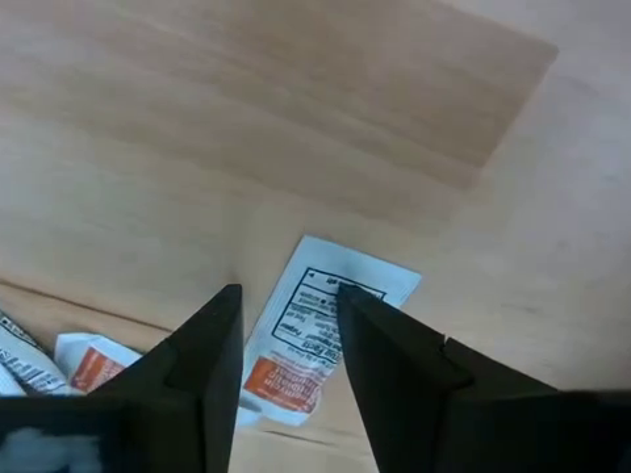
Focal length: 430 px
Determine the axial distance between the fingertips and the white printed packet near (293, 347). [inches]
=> 0.2
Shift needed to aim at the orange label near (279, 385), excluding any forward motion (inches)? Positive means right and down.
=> (-0.2, +1.3)
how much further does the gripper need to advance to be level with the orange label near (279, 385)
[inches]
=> 0.4
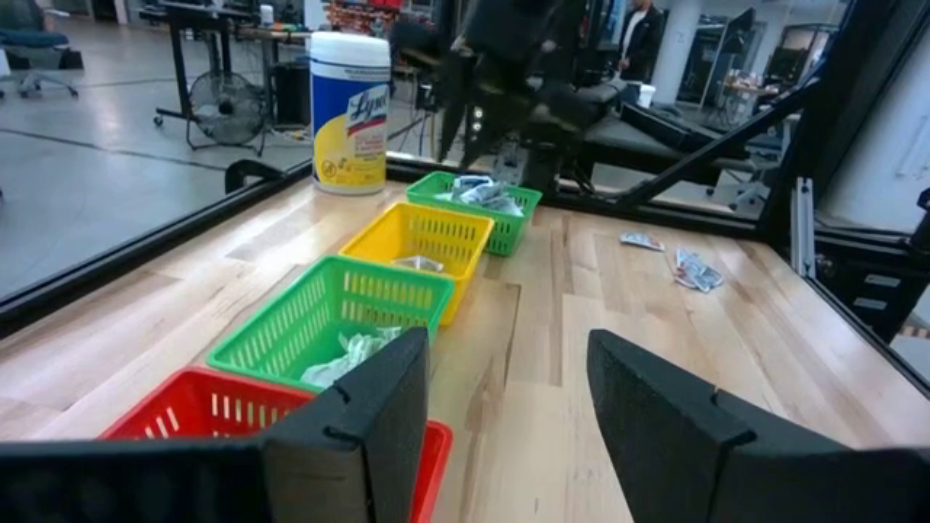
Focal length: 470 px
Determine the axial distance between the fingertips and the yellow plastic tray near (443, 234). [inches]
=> 16.4
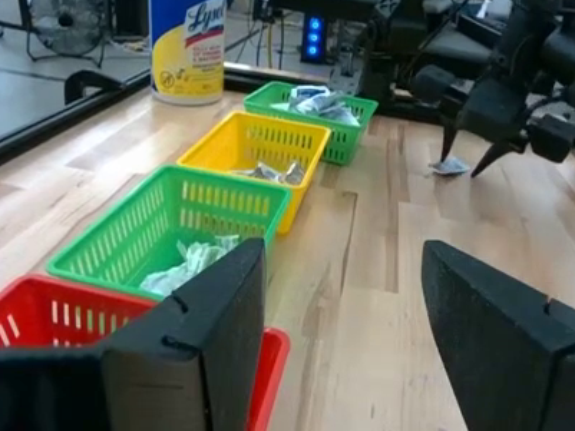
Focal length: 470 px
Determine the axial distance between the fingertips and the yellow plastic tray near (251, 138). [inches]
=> 16.7
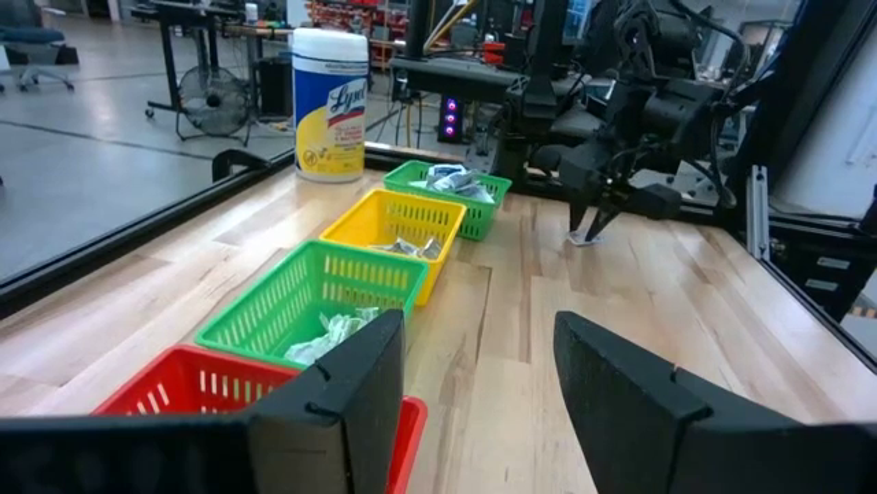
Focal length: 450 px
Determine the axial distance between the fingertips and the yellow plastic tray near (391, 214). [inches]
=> 16.7
